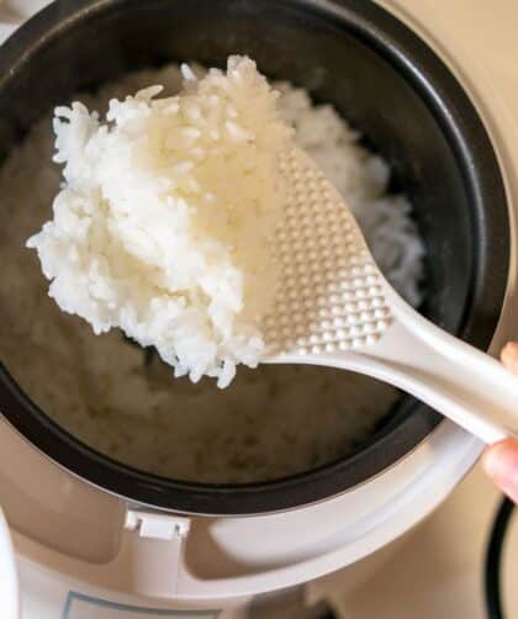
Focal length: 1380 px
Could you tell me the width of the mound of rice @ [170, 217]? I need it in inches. 3.8 inches
